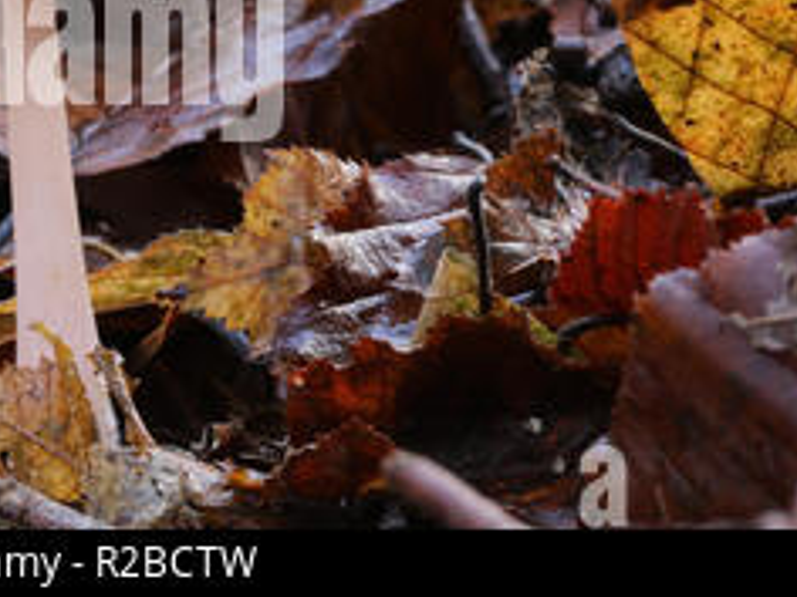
Input: What's the straight distance from the reddish leaf at pixel x=639, y=247 over to the mushroom stem at pixel x=45, y=197? Don't use digits.
Output: seven centimetres
